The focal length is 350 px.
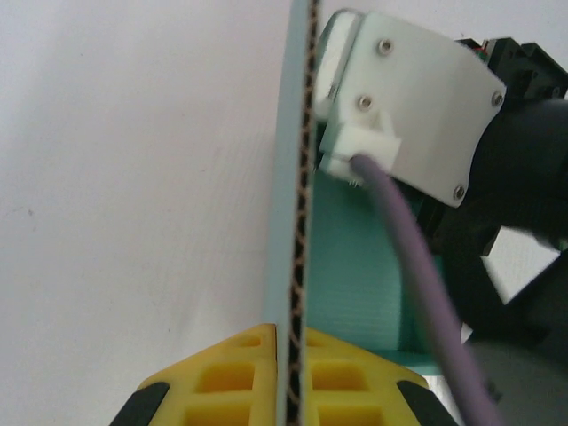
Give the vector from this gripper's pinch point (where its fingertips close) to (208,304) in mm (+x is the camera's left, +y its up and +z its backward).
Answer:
(48, -24, -128)

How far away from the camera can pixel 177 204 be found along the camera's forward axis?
0.760 feet

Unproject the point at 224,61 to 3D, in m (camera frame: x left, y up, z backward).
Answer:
(0.042, 0.112, -0.256)

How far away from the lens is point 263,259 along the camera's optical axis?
230 mm

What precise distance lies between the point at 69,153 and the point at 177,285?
11.4 centimetres

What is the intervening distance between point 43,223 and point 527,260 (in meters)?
0.332

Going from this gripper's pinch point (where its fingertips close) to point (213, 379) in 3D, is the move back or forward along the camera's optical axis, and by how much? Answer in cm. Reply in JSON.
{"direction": "back", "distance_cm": 2.2}

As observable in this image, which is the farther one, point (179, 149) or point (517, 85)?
point (179, 149)

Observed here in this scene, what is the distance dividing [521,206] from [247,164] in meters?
0.166

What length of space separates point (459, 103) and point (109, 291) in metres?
0.214

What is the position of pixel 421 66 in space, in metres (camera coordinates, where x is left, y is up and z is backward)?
(-0.047, 0.049, -0.116)

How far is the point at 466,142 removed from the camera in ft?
0.422

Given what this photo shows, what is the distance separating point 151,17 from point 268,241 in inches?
7.45

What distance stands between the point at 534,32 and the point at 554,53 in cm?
2.4

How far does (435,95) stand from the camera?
11.9cm

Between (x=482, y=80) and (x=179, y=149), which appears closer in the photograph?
(x=482, y=80)

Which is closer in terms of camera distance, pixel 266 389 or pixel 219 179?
pixel 266 389

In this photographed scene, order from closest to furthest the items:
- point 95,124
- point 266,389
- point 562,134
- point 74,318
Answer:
point 266,389
point 562,134
point 74,318
point 95,124

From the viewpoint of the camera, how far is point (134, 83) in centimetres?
24.6

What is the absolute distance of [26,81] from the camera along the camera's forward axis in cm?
23.8

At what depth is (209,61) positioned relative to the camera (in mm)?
255

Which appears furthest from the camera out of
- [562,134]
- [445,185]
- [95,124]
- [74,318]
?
[95,124]

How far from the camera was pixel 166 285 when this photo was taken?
22.1cm

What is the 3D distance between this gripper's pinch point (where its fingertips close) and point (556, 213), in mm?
95

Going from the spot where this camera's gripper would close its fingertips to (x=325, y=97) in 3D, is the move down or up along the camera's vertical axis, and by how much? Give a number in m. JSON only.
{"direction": "up", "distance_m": 0.073}

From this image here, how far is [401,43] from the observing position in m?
0.114

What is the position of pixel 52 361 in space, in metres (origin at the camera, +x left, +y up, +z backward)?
(0.136, -0.089, -0.206)
